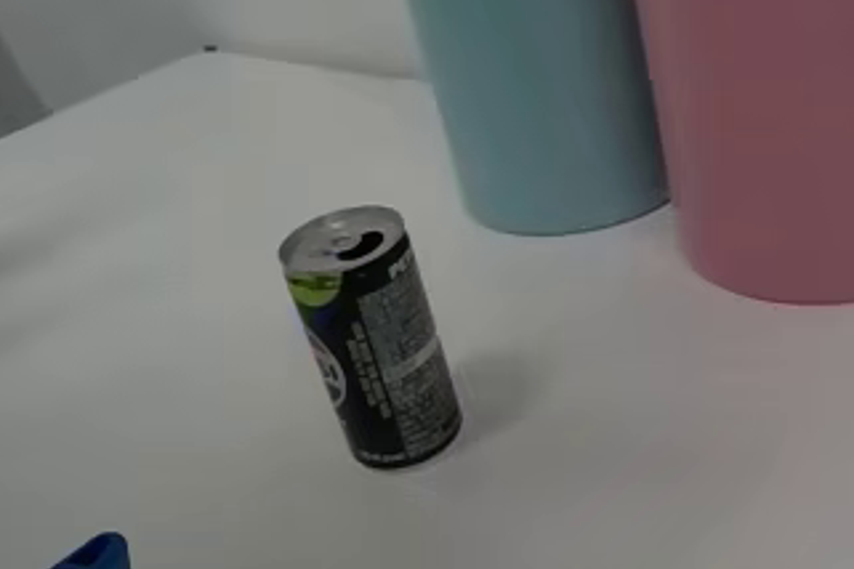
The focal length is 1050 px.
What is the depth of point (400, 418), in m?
0.434
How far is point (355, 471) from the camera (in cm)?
45.4
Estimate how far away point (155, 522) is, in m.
0.451
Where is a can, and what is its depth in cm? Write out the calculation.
Position in the image: (373, 341)
Opposite edges: (332, 214), (416, 464)
Size in the image = √((416 - 332)² + (464 - 214)²) = 264 px
Real size ≈ 11.1 cm
Distance from the camera = focal length × real size / size in the image = 1050 × 11.1 / 264 = 44.1 cm
